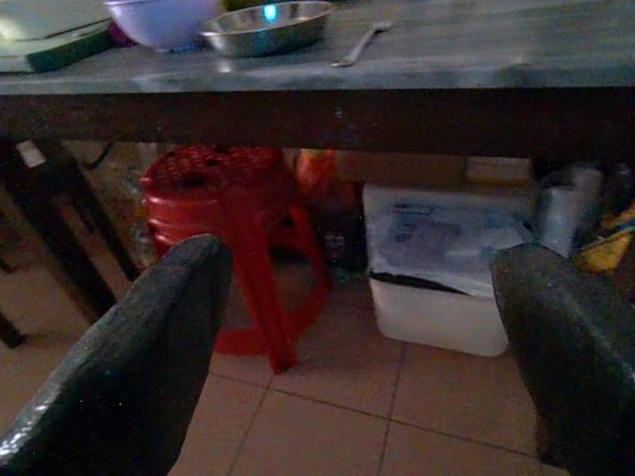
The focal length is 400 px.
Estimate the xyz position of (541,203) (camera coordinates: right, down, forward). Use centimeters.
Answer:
(48.3, -6.0, 85.0)

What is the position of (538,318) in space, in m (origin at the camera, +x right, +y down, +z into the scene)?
(0.045, 0.017, 0.080)

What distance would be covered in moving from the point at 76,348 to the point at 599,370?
8.2 cm

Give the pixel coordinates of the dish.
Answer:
(266, 26)

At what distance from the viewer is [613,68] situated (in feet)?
0.944

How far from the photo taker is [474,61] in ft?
1.088

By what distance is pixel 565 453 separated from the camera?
0.072m

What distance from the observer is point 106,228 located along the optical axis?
3.818 feet

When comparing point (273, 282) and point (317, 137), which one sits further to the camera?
point (273, 282)

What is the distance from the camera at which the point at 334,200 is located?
1.069 meters

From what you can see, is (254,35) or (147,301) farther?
(254,35)

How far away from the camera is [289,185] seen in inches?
32.84

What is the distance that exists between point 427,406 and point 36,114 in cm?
86.8

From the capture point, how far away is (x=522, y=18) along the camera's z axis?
1.376 ft

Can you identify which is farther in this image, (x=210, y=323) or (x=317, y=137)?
(x=317, y=137)

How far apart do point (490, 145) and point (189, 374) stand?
0.369 metres

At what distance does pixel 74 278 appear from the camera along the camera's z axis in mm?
896

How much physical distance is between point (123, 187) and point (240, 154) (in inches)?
18.89
